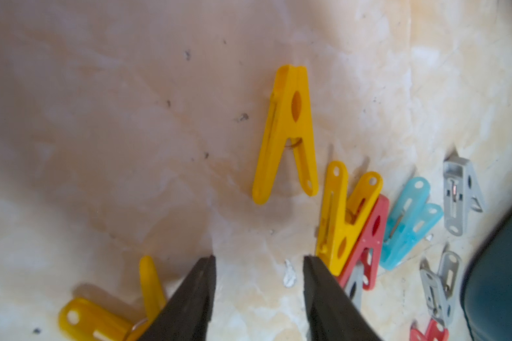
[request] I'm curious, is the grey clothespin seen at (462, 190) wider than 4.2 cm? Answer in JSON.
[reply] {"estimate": false}
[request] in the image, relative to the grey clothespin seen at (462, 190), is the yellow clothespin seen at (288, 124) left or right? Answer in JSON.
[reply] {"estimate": "left"}
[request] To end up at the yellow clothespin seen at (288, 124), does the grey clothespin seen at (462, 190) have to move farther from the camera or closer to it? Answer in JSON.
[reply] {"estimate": "closer"}
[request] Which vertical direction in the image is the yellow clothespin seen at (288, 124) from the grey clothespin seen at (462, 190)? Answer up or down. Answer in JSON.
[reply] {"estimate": "up"}
